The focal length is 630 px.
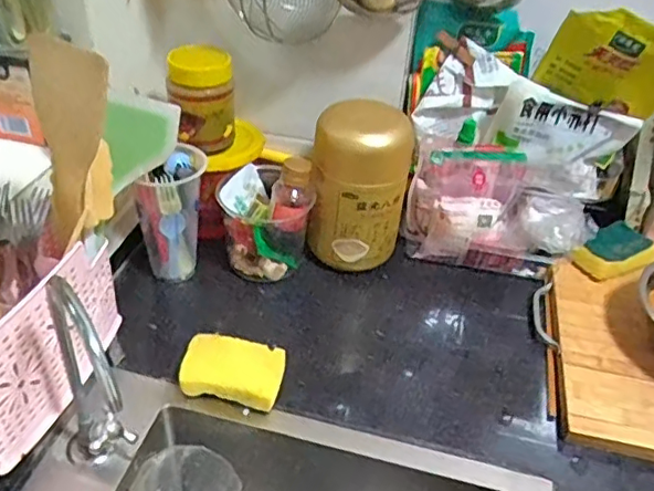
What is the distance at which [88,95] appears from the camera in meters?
0.453

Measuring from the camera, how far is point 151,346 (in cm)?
69.5

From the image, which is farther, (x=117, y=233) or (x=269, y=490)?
(x=117, y=233)

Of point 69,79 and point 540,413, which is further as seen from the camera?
point 540,413

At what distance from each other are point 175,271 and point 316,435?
0.855 feet

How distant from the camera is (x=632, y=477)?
57.7 cm

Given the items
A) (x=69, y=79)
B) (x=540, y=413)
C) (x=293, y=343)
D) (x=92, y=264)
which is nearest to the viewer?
(x=69, y=79)

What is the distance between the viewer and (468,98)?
2.399ft

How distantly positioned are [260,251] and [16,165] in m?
0.269

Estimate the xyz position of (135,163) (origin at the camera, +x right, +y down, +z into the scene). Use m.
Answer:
(-0.169, -0.073, 0.558)

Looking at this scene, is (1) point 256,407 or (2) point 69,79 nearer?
(2) point 69,79

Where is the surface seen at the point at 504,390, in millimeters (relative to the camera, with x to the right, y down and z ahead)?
(179, 147, 639)

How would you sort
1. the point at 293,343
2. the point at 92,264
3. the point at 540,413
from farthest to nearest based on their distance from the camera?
1. the point at 293,343
2. the point at 540,413
3. the point at 92,264

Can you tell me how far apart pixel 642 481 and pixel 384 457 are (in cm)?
23.7

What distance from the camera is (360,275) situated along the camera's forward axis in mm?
757

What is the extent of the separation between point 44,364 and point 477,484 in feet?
1.272

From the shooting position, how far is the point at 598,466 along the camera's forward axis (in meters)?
0.587

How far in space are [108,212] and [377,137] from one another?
287 millimetres

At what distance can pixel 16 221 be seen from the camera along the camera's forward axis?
52.5 cm

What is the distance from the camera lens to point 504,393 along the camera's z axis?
0.637m

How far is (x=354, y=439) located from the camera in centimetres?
58.5

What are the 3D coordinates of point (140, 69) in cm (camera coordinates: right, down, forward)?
(-21.4, -20.3, 72.8)

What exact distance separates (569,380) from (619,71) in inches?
12.74
